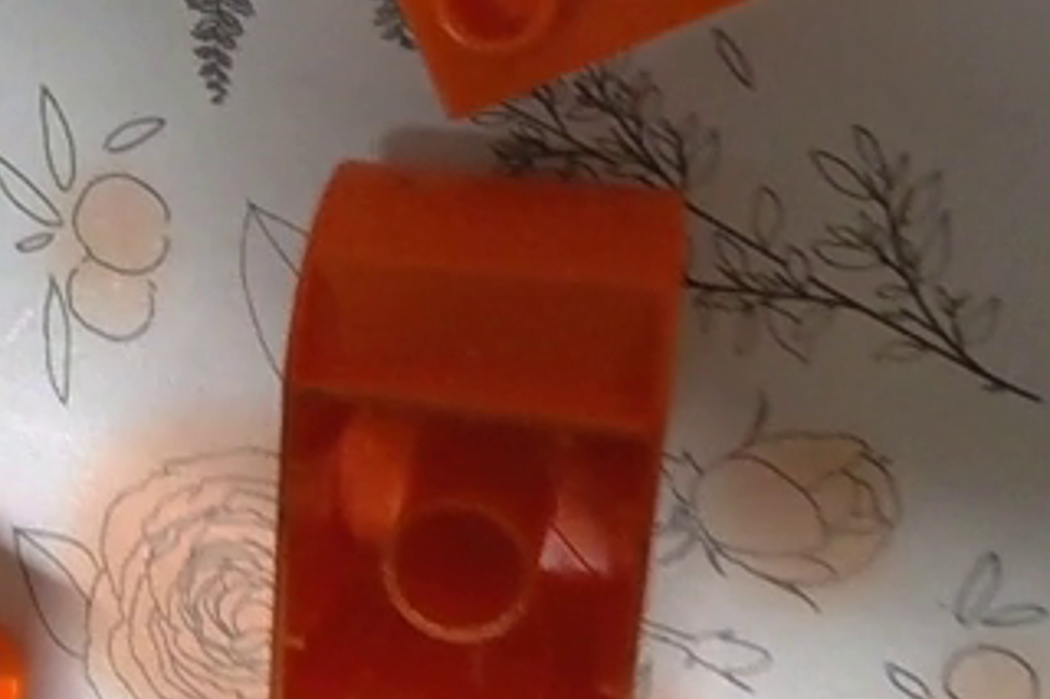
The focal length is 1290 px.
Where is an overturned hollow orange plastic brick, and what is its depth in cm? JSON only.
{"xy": [467, 497], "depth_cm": 10.8}
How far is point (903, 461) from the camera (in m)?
0.122
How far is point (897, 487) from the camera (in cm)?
12.2
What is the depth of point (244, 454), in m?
0.134
